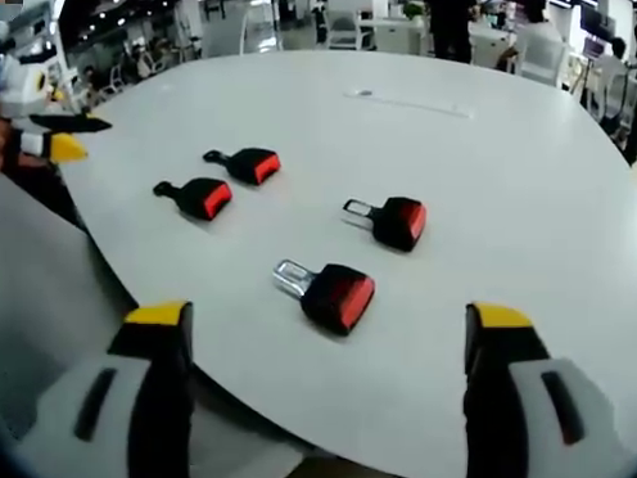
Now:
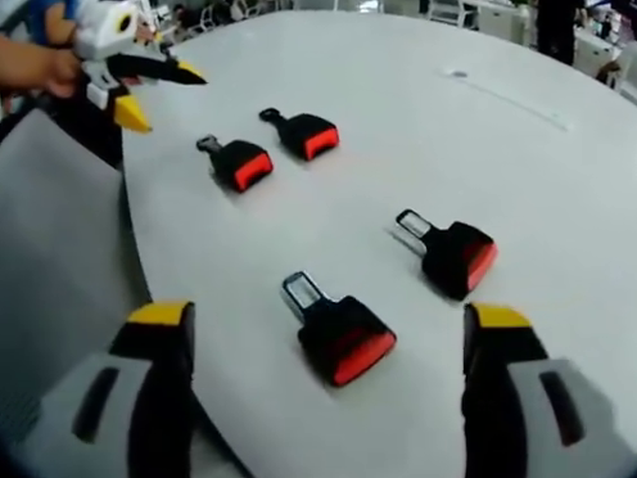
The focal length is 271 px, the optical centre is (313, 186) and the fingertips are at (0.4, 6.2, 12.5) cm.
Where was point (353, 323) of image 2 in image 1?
[339, 276]
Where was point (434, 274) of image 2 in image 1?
[384, 238]
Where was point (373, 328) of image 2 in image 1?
[357, 277]
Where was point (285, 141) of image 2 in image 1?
[234, 174]
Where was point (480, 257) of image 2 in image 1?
[414, 215]
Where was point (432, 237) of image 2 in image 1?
[374, 213]
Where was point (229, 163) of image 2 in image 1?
[194, 197]
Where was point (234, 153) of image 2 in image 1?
[196, 189]
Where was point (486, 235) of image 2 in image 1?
[414, 200]
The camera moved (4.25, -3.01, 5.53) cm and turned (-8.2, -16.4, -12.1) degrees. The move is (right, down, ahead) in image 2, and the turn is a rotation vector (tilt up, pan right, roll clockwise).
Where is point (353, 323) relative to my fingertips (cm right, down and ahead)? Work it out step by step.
In image 1: (339, 276)
Lens distortion: too large to triangulate
Estimated depth ≈ 14.7 cm
Right of the camera ≈ 2.4 cm
Down from the camera ≈ 8.2 cm
From the fingertips = (right, down, depth) - fingertips = (2.4, 8.2, 14.7) - (0.4, 6.2, 12.5) = (2.0, 2.0, 2.2) cm
Would closing now pinch that exact spot? no
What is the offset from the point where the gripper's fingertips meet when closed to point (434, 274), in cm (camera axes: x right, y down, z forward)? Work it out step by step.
In image 1: (384, 238)
Lens distortion: too large to triangulate
Estimated depth ≈ 18.1 cm
Right of the camera ≈ 9.0 cm
Down from the camera ≈ 6.6 cm
From the fingertips = (right, down, depth) - fingertips = (9.0, 6.6, 18.1) - (0.4, 6.2, 12.5) = (8.6, 0.4, 5.6) cm
Would closing now pinch that exact spot? no
